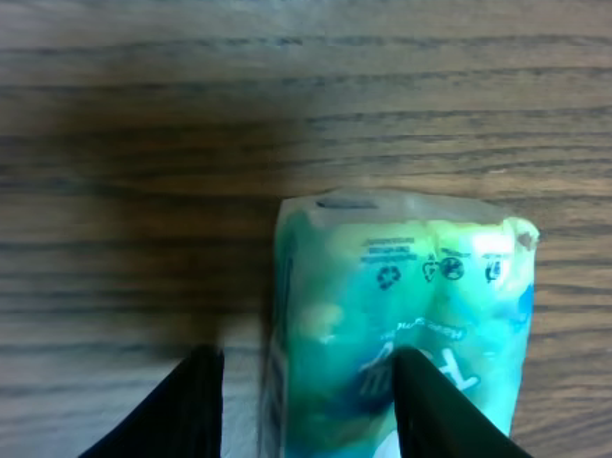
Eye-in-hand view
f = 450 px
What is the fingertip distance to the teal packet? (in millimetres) 33
